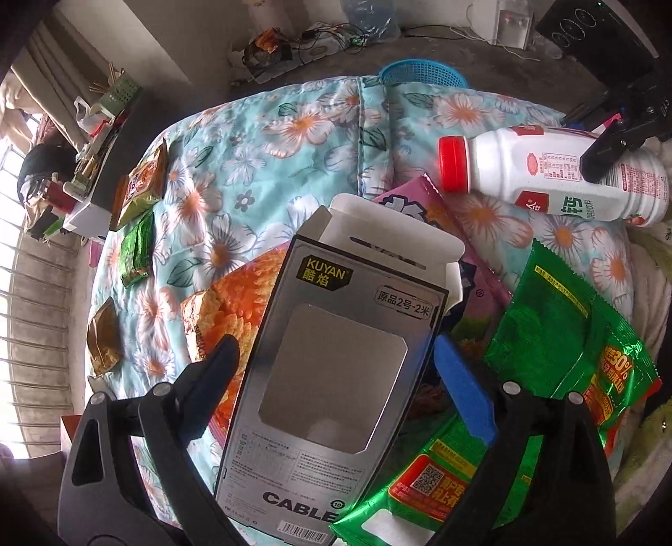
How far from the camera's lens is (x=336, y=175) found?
6.88 inches

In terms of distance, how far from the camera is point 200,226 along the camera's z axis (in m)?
0.195

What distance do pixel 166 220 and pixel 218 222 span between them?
0.068m

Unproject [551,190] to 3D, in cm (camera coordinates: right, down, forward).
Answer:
(12.9, -4.6, 11.0)

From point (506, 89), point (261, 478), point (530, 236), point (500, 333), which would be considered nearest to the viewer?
point (261, 478)

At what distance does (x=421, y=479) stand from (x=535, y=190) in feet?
0.573

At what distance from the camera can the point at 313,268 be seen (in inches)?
4.40

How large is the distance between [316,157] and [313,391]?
157 millimetres

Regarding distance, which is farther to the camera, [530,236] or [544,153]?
[530,236]

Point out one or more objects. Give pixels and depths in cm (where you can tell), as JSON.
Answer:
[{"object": "cable box", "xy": [336, 369]}, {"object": "floral quilt", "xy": [269, 139], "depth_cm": 20.1}]

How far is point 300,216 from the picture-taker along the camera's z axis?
17.6 centimetres

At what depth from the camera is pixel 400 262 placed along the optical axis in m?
0.118

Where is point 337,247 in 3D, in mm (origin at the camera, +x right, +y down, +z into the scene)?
(0, -9, 118)

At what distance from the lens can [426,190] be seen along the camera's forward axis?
155 millimetres

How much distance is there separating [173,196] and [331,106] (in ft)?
0.561

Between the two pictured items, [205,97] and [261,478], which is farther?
[205,97]

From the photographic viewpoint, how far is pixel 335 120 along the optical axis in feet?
0.613

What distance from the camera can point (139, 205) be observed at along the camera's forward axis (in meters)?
0.224
